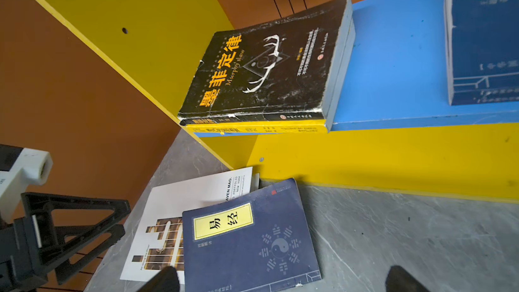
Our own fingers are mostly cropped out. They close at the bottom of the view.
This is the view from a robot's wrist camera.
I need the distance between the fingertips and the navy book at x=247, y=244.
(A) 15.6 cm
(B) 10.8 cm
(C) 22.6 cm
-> (C) 22.6 cm
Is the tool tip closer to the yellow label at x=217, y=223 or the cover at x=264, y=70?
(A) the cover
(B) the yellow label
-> (A) the cover
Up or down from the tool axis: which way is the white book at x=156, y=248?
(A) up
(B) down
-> (B) down
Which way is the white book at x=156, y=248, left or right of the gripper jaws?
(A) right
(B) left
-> (B) left
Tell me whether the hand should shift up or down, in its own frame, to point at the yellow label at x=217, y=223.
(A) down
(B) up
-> (A) down
